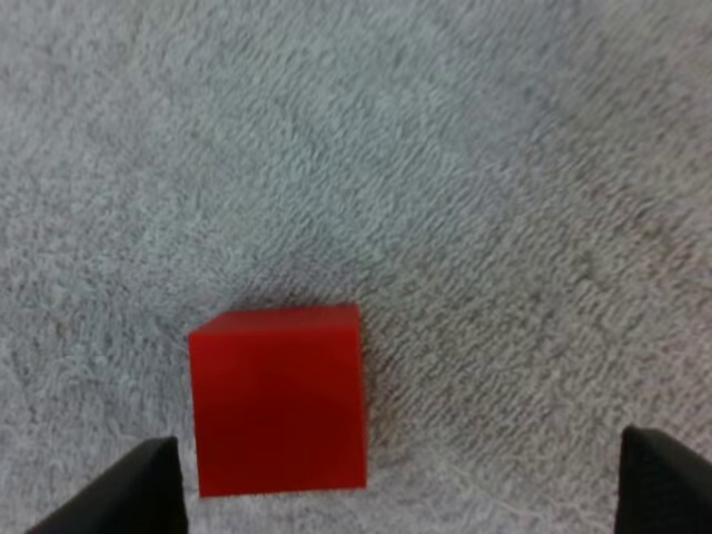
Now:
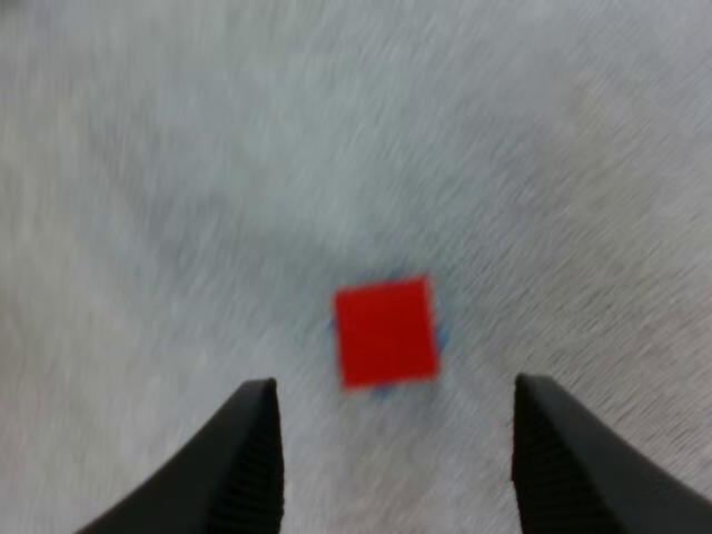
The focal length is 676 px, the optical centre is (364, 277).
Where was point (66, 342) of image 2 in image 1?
out of view
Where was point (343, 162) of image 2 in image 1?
out of view
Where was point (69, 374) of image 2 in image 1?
out of view
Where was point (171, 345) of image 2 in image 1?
out of view
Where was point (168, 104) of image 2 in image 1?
out of view
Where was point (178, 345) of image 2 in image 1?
out of view
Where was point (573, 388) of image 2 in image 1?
out of view
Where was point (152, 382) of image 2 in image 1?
out of view
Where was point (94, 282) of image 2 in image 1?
out of view
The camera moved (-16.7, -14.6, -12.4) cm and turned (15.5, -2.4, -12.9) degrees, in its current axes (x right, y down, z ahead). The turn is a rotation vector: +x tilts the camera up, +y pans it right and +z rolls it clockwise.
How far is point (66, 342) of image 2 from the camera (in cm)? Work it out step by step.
Same point in image 1: out of view, so can't triangulate
Estimated depth: about 33.1 cm
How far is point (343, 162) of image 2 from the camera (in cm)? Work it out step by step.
Same point in image 1: out of view, so can't triangulate
Estimated depth: about 32.3 cm
